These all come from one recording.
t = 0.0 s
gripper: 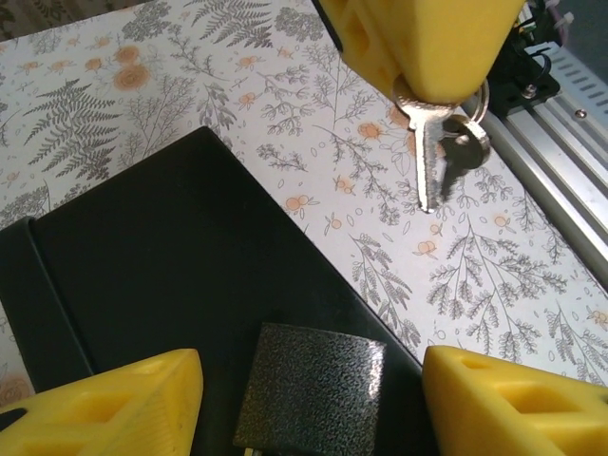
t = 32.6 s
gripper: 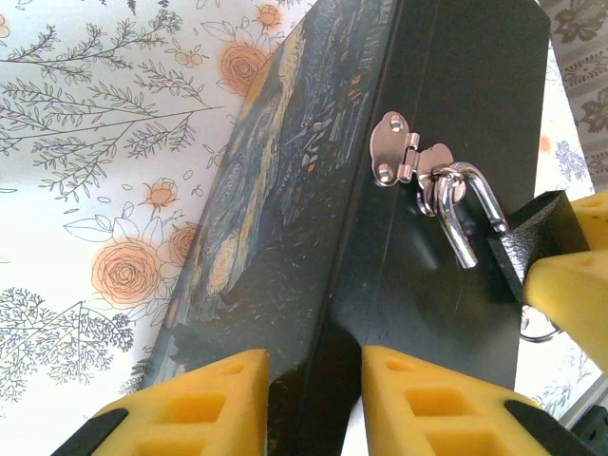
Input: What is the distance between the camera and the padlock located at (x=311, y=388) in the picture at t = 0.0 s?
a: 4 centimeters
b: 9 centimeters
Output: b
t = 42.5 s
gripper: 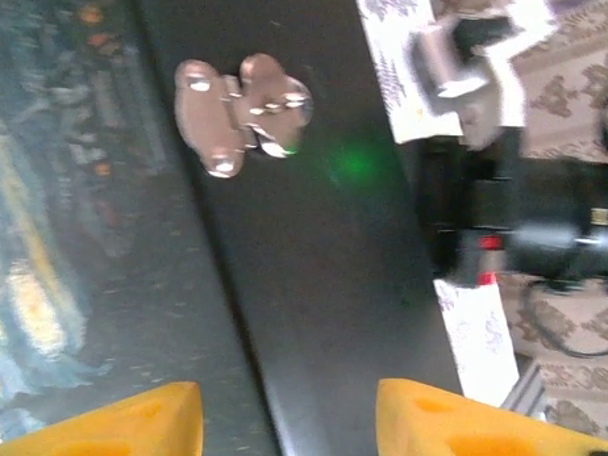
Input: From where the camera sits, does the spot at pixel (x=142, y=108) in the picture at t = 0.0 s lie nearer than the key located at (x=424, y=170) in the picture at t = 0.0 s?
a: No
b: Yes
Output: a
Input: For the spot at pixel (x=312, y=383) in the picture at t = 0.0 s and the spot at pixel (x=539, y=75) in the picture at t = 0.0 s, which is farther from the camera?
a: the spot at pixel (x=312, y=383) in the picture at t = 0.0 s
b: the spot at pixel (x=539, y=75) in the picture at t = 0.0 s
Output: b
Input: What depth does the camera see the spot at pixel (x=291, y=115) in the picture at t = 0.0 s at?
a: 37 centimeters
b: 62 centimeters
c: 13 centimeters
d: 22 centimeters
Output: a
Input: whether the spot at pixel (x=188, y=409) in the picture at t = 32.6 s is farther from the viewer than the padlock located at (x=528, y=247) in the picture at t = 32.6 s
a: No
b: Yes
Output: a
